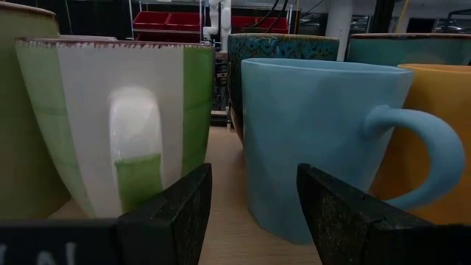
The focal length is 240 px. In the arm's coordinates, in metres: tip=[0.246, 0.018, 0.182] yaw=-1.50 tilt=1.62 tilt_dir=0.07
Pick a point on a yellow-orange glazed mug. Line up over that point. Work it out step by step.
Yellow-orange glazed mug: pixel (441, 110)
Where the gripper would land: (253, 261)
Gap right in the image ≈ 0.095 m
Gap up in the image ≈ 0.021 m
Image right, in the arm's axes = (cos(yaw), sin(yaw)) = (cos(-1.50), sin(-1.50)) = (0.071, -0.997)
Image up, in the arm's axes = (-sin(yaw), cos(yaw)) = (0.997, 0.071)
Move = gap right × image right + gap up × image up = 0.095 × (0.071, -0.997) + 0.021 × (0.997, 0.071) = (0.028, -0.093) m
Target = tip + move = (0.246, 0.018) + (0.028, -0.093) = (0.274, -0.075) m
Length of the move = √(0.028² + (-0.093)²) = 0.097 m
Lined up already (within 0.02 m)? 0.097 ≥ 0.02, so no
